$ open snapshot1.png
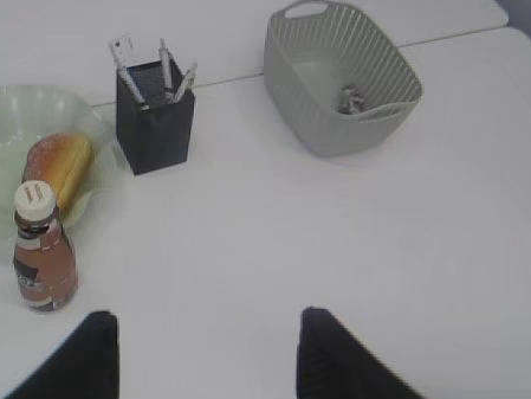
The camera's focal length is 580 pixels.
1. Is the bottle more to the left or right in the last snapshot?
Left.
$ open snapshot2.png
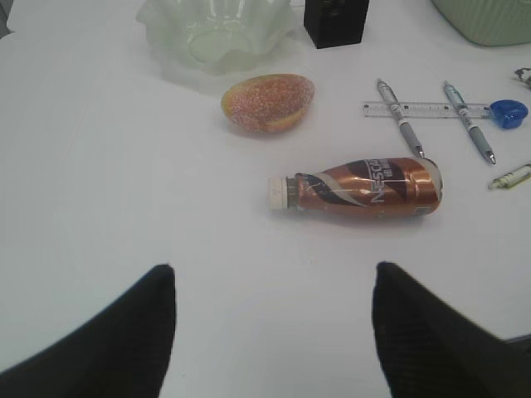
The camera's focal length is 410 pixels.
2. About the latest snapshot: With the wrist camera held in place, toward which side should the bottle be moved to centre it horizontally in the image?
Left.
